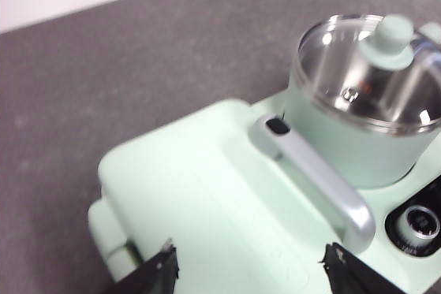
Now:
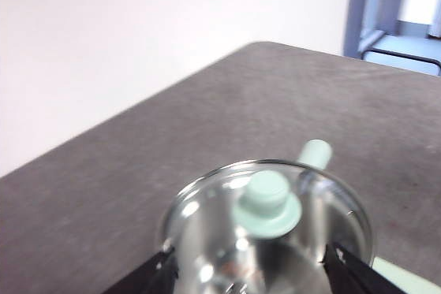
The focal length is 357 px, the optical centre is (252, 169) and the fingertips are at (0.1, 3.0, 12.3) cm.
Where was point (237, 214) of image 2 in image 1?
[363, 49]
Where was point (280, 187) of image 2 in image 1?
[408, 30]
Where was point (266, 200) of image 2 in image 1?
[393, 38]
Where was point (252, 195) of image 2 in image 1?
[383, 31]
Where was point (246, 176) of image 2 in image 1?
[373, 25]
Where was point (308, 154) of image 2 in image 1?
[428, 29]
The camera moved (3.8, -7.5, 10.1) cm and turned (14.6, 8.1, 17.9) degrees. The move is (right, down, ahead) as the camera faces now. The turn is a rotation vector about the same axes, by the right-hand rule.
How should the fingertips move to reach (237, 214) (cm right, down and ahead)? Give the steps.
Match in image 1: (363, 49)
Lens distortion: small
Without the rotation = (363, 49) rotated by (-14.6, -8.1, -17.9) degrees = (281, 127)
Shift in y = 127 - 214 = -87 px
Pixels from centre = 127 - 169 = -42 px
Depth = (focal length * move down - pixels from centre * move ahead) / shift = (357 * (-7.5) - (-42) * 10.1) / (-87) = (-2677.5 - (-424.2)) / (-87) = -2253.3 / (-87) = 25.9 cm
Right of the camera = (x - centre x) * depth / focal length = (237 - 252) * 25.9 / 357 = -1.1 cm
Down from the camera = (y - centre y) * depth / focal length = (214 - 169) * 25.9 / 357 = 3.3 cm
Offset = (right, down, depth) - fingertips = (-1.1, 3.3, 25.9) - (0.1, 3.0, 12.3) = (-1.2, 0.3, 13.6) cm
Would the fingertips close on that exact spot? no
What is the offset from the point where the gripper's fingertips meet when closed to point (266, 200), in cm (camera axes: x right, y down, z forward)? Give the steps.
Match in image 1: (393, 38)
Lens distortion: small
Without the rotation = (393, 38) rotated by (-14.6, -8.1, -17.9) degrees = (302, 111)
Shift in y = 111 - 200 = -89 px
Pixels from centre = 111 - 169 = -58 px
Depth = (focal length * move down - pixels from centre * move ahead) / shift = (357 * (-7.5) - (-58) * 10.1) / (-89) = (-2677.5 - (-585.8)) / (-89) = -2091.7 / (-89) = 23.5 cm
Right of the camera = (x - centre x) * depth / focal length = (266 - 252) * 23.5 / 357 = 0.9 cm
Down from the camera = (y - centre y) * depth / focal length = (200 - 169) * 23.5 / 357 = 2.0 cm
Offset = (right, down, depth) - fingertips = (0.9, 2.0, 23.5) - (0.1, 3.0, 12.3) = (0.8, -1.0, 11.2) cm
Would the fingertips close on that exact spot? no
